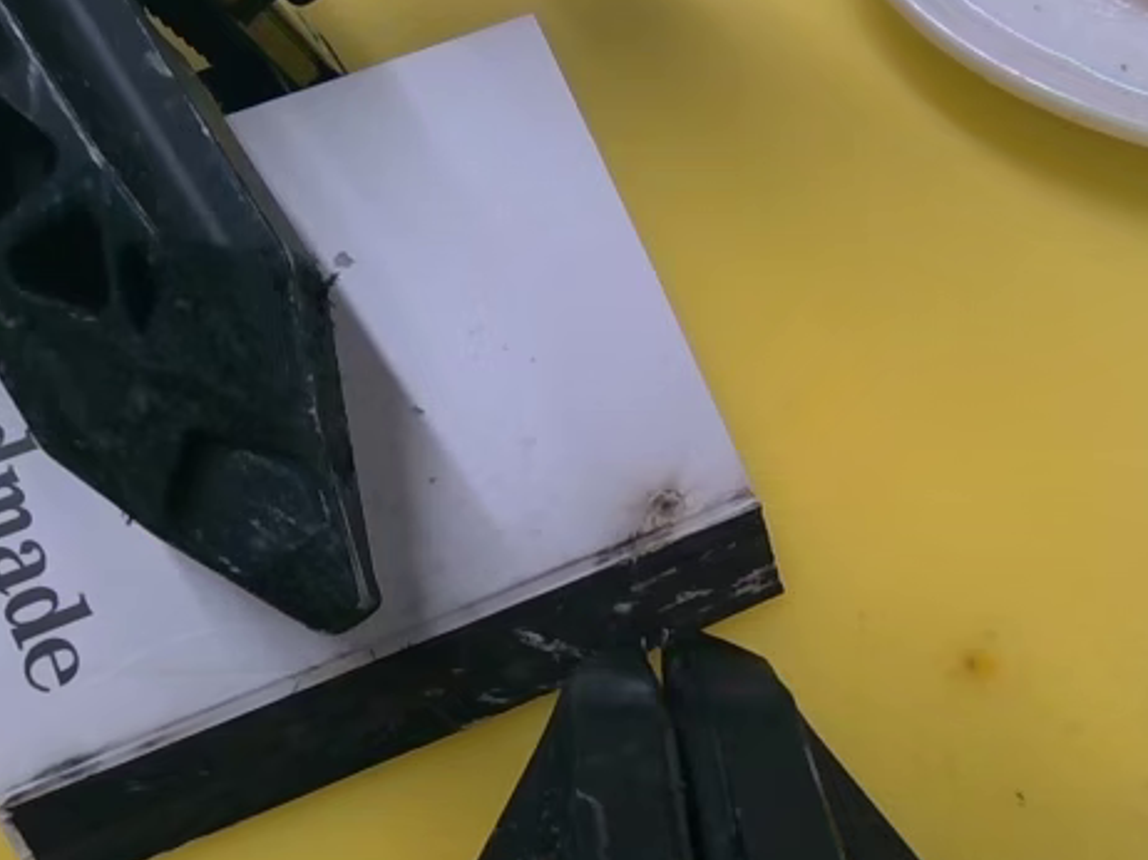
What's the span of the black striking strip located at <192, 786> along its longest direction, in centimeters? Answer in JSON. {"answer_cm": 8.1}
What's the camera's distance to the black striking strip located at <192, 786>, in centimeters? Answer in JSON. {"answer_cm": 9.7}
